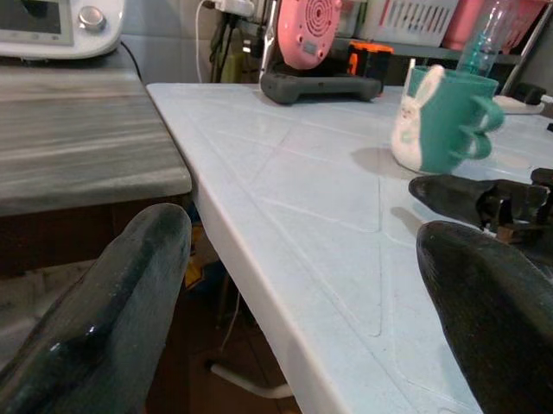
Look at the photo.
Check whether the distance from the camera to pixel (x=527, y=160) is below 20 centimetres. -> No.
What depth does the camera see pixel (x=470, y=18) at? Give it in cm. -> The camera is 76.2 centimetres from pixel (x=470, y=18).
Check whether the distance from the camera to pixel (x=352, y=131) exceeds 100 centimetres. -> No.
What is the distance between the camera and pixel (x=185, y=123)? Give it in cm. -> It's about 40.7 centimetres away.
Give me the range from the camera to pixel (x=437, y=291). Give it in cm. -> It's about 8.9 centimetres away.
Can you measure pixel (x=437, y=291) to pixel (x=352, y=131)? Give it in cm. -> Around 38.7 centimetres.
